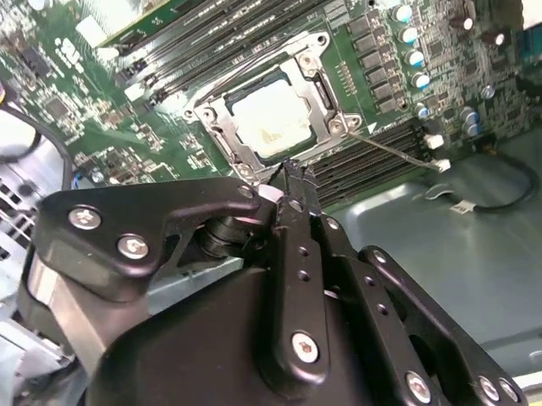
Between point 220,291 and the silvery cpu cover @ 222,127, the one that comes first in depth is point 220,291.
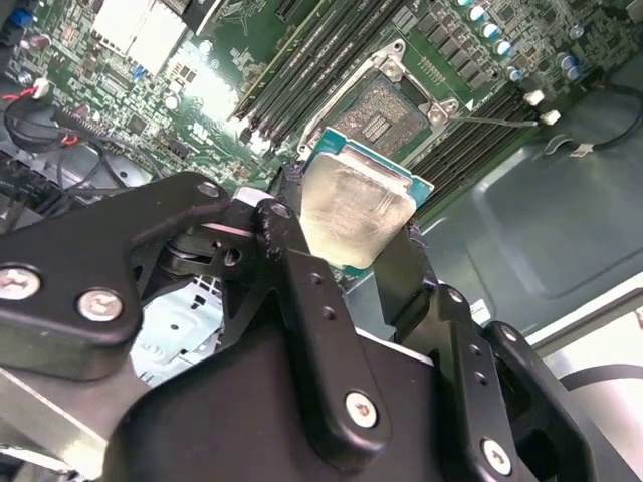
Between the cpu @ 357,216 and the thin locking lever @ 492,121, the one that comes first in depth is the cpu.
